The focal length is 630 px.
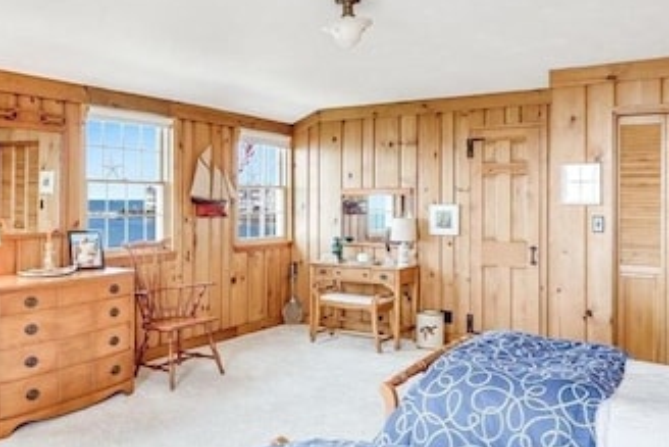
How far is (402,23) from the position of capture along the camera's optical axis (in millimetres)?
3798

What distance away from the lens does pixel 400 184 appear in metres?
6.58

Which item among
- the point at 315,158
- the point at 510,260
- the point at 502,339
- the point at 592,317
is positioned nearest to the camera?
the point at 502,339

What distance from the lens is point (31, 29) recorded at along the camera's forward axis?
3649 mm

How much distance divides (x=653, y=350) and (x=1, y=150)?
4974 millimetres

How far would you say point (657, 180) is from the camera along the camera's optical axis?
4.92 metres

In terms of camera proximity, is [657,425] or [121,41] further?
[121,41]

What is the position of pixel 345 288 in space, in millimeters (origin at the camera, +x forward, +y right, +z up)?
(6770, 98, -685)

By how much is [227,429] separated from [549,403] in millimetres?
2149

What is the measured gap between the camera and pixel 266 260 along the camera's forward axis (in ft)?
22.4

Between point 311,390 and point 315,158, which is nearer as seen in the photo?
point 311,390

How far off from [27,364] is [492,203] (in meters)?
4.25

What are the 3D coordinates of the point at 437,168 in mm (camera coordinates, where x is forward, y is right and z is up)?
(6377, 1005, 559)

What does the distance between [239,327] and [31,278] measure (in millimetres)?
2712

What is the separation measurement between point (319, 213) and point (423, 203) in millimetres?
1218

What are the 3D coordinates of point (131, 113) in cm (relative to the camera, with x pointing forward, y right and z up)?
(515, -172, 93)

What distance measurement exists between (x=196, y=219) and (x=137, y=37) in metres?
2.30

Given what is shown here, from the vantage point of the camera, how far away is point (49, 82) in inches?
174

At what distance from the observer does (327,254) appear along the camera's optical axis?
7038 millimetres

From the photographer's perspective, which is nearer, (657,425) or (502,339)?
(657,425)

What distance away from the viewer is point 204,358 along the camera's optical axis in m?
5.37

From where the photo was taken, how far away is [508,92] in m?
5.92

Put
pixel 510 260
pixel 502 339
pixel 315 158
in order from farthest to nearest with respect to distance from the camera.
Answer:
pixel 315 158 → pixel 510 260 → pixel 502 339
